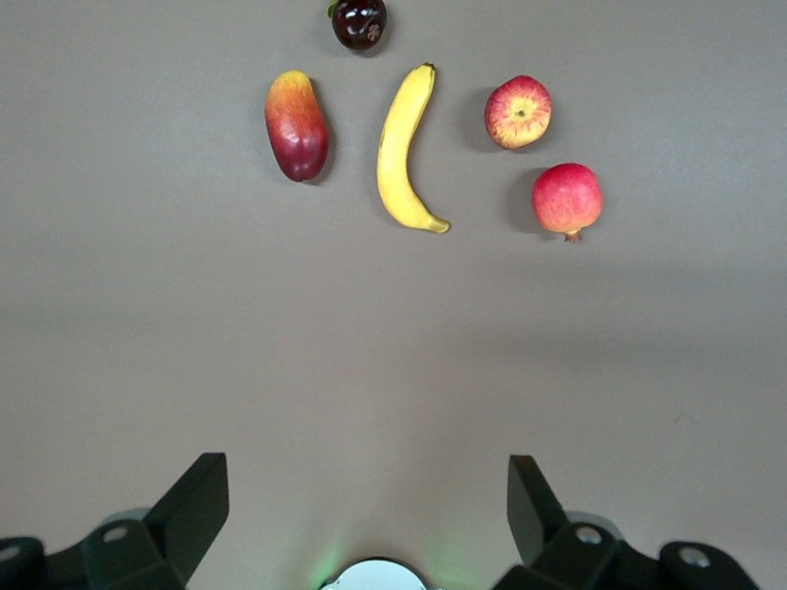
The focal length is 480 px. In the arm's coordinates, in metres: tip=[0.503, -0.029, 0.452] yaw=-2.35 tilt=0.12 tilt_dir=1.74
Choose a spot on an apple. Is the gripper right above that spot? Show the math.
Apple: pixel (518, 111)
Spot straight below the gripper: (413, 283)
Error right in the picture ~ 0.114 m
Error up in the picture ~ 0.194 m
Picture right, in the arm's axes = (cos(yaw), sin(yaw)) = (cos(-2.35), sin(-2.35)) = (-0.703, -0.711)
Picture up, in the arm's axes = (-sin(yaw), cos(yaw)) = (0.711, -0.703)
Move = error right * picture right + error up * picture up = 0.114 * (-0.703, -0.711) + 0.194 * (0.711, -0.703) = (0.058, -0.217) m
Target = tip + move = (0.503, -0.029) + (0.058, -0.217) = (0.561, -0.246) m
Length of the move = sqrt(0.058**2 + (-0.217)**2) = 0.225 m
Lined up (within 0.02 m)? 0.225 >= 0.02, so no
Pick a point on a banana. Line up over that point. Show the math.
Banana: pixel (403, 148)
Spot straight below the gripper: (413, 283)
Error right in the picture ~ -0.008 m
Error up in the picture ~ 0.163 m
Picture right, in the arm's axes = (cos(yaw), sin(yaw)) = (cos(-2.35), sin(-2.35)) = (-0.703, -0.711)
Picture up, in the arm's axes = (-sin(yaw), cos(yaw)) = (0.711, -0.703)
Move = error right * picture right + error up * picture up = -0.008 * (-0.703, -0.711) + 0.163 * (0.711, -0.703) = (0.122, -0.109) m
Target = tip + move = (0.503, -0.029) + (0.122, -0.109) = (0.625, -0.138) m
Length of the move = sqrt(0.122**2 + (-0.109)**2) = 0.164 m
Lined up before the move (within 0.02 m)? 0.164 >= 0.02, so no
